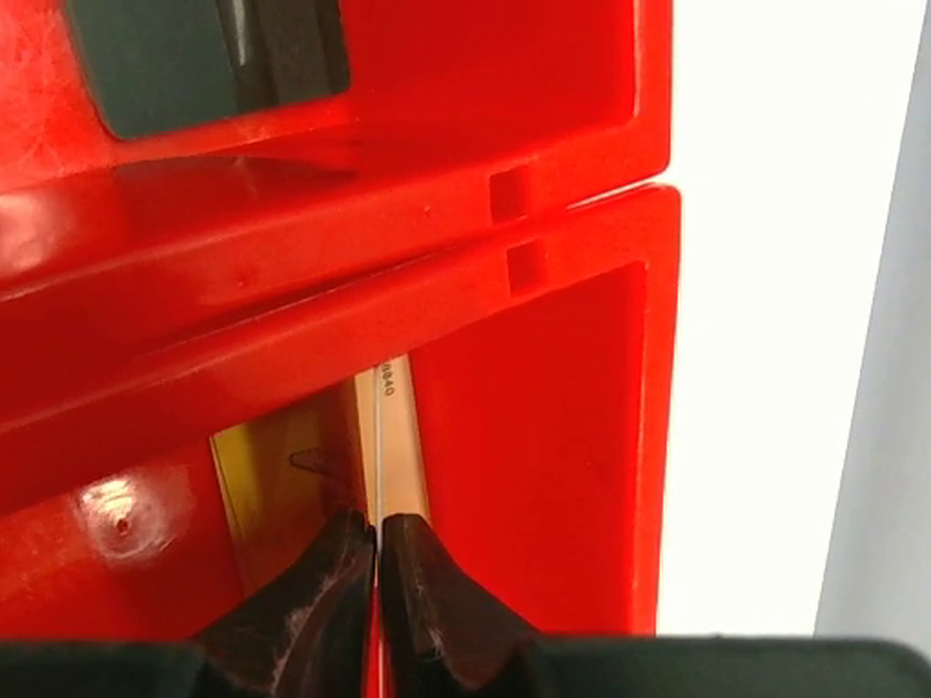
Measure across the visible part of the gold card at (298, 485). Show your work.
Actual span ≈ 5.2 cm
Edge pixels: (228, 515), (416, 436)
Span in the image = √((416 - 228)² + (515 - 436)²) = 204 px
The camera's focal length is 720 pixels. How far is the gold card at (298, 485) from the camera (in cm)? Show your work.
Distance from the camera = focal length · actual span / span in the image = 720 · 5.2 / 204 = 18.4 cm
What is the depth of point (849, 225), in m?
0.302
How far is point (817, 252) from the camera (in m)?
0.294
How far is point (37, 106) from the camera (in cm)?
12.4
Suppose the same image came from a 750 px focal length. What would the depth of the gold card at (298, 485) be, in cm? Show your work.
Distance from the camera = focal length · actual span / span in the image = 750 · 5.2 / 204 = 19.1 cm
